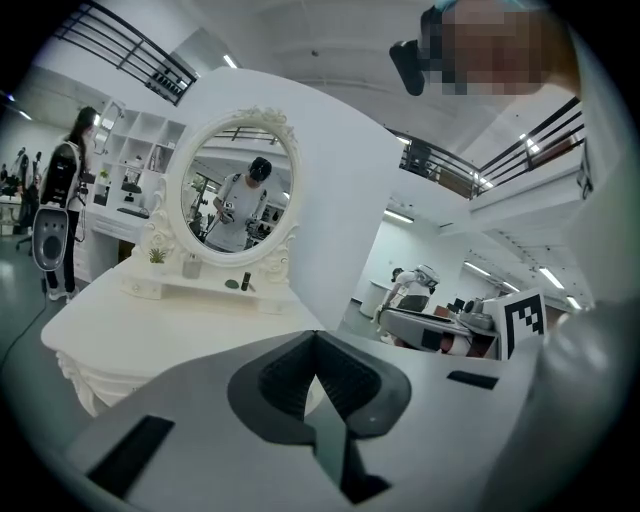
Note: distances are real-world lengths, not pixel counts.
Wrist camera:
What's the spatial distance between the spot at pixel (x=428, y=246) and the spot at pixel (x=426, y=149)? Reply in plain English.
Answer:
approx 218.2 centimetres
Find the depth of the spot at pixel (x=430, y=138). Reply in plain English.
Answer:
I'd say 310.4 centimetres.
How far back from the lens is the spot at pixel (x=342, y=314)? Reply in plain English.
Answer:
The spot at pixel (x=342, y=314) sits about 96.1 centimetres away.
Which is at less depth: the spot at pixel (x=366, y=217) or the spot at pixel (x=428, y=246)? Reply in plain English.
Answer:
The spot at pixel (x=366, y=217) is closest.
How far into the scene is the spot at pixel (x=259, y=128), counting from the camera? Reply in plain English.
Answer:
Depth: 49.6 centimetres.
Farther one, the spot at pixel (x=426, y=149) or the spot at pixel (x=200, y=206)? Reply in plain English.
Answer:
The spot at pixel (x=426, y=149) lies farther out.
